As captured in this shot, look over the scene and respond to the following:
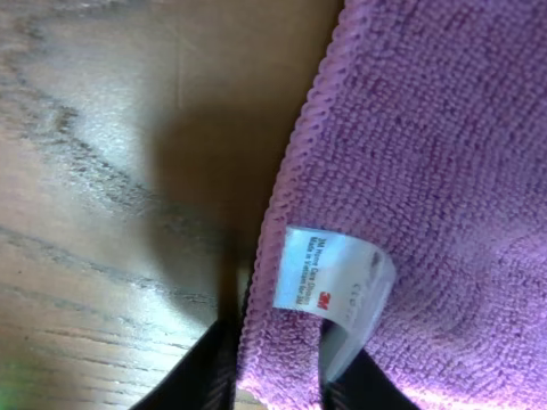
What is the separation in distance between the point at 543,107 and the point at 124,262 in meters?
0.091

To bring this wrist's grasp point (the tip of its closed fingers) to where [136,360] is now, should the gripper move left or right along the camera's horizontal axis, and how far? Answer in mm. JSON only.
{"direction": "left", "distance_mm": 36}

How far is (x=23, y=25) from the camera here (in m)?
0.061

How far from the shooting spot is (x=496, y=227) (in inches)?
3.11

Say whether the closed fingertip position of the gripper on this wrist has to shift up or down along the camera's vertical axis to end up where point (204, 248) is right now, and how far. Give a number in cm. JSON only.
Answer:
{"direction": "up", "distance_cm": 2.4}

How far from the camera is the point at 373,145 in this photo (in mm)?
70

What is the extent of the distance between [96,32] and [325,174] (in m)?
0.047

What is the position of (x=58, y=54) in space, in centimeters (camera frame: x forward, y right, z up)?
(6.3, -3.7, 2.6)

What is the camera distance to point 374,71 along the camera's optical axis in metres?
0.064

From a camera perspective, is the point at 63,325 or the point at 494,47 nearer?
the point at 494,47

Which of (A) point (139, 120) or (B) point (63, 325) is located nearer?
(A) point (139, 120)

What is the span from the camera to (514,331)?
9.4 centimetres

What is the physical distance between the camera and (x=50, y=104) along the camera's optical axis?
0.067 m

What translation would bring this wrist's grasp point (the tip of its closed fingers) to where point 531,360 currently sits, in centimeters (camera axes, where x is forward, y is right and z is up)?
(0.4, 7.1, -0.9)

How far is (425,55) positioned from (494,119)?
19mm

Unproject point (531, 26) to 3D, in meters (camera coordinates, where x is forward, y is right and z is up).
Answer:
(0.063, 0.045, 0.031)

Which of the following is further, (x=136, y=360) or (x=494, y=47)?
(x=136, y=360)

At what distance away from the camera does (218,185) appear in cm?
7.6

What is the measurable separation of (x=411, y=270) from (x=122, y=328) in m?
0.071

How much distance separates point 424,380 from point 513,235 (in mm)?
45

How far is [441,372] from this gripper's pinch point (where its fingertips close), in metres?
0.046

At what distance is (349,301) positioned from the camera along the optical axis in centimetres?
8.4

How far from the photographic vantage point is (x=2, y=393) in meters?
0.099

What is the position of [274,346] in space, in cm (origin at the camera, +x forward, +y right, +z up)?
(8.8, 0.0, -3.4)

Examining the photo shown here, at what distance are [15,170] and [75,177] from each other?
0.011 metres
